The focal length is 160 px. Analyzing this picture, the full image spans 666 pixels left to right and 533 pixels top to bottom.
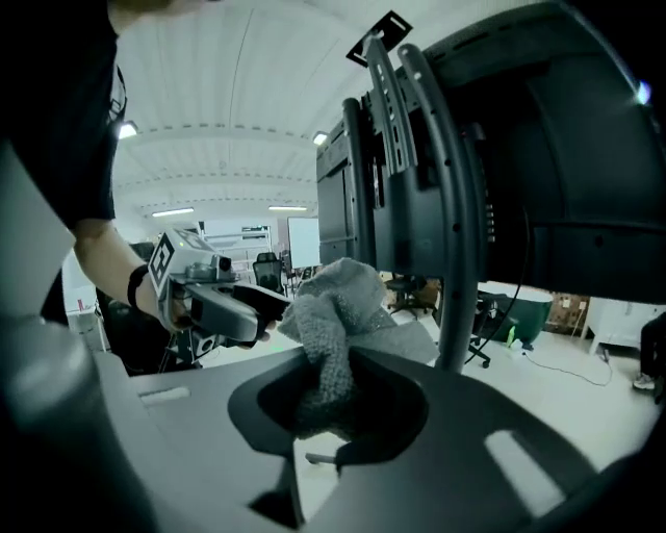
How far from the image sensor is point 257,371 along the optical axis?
0.063 m

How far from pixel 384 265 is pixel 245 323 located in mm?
370

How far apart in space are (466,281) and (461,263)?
0.095 ft

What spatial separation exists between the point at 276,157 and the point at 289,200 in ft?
7.911

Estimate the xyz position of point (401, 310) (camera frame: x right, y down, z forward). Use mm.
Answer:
(1165, 763, 2529)

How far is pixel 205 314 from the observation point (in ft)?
0.352

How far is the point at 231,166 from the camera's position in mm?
2504

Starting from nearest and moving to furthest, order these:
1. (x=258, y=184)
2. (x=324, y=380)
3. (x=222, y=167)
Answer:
(x=324, y=380), (x=222, y=167), (x=258, y=184)

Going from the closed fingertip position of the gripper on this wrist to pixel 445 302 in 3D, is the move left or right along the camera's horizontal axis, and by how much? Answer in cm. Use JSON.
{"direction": "right", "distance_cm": 18.3}

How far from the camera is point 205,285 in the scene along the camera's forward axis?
138 mm

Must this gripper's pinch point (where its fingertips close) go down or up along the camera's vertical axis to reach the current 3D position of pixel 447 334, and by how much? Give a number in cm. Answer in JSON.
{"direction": "down", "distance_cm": 5.1}

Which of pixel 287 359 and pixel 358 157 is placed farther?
pixel 358 157

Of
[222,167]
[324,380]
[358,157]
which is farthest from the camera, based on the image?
[222,167]

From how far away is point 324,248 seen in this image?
75.3 cm

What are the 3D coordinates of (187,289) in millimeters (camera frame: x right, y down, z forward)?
(-136, 22, 115)

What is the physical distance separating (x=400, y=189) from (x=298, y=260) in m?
2.522

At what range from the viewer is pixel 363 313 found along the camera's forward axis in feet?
0.353

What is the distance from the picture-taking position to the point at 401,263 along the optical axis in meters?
0.373

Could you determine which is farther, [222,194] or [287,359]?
[222,194]

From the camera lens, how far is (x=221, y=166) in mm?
2401

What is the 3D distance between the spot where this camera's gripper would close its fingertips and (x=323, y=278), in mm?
45

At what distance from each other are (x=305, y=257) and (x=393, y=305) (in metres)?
1.780

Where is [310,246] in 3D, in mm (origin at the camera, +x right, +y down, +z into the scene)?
(-419, -372, 2845)

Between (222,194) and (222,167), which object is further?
(222,194)

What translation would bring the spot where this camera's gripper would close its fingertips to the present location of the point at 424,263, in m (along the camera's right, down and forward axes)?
(0.208, -0.059, 0.214)

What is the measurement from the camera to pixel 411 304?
2.462 meters

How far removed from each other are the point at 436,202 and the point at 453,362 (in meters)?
0.296
